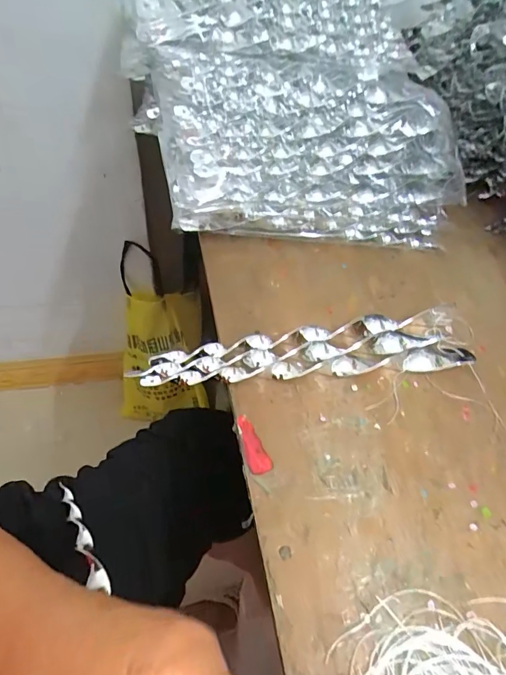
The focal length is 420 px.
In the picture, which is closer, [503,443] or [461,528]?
[461,528]

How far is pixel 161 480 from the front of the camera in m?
0.485

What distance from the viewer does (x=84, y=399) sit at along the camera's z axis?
4.548 feet

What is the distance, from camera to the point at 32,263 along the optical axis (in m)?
0.837

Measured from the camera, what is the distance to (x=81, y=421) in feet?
4.666

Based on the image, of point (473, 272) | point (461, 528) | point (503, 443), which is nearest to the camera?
point (461, 528)

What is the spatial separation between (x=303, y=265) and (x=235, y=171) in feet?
0.412

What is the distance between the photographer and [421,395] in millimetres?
374

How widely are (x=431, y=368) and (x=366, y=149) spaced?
0.219 metres

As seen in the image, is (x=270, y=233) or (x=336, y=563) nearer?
(x=336, y=563)

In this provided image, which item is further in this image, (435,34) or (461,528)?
(435,34)

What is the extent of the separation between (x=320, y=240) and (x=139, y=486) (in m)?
0.344

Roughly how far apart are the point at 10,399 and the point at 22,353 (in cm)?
41.5

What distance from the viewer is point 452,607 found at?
0.278m

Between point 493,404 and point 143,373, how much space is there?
0.999 feet

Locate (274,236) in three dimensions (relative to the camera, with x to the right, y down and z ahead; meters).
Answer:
(0.023, -0.107, 0.455)

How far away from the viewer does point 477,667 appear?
25.7cm

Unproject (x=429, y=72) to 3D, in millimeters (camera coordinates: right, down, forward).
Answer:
(257, -385, 634)

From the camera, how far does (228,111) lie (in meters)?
0.410

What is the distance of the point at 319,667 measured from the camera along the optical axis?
24.9 cm

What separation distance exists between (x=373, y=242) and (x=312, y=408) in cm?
22.5

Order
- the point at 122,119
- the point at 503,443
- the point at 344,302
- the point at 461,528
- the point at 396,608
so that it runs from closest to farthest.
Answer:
the point at 396,608
the point at 461,528
the point at 503,443
the point at 344,302
the point at 122,119

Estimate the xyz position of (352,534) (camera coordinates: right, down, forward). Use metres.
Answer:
(0.070, 0.139, 0.296)
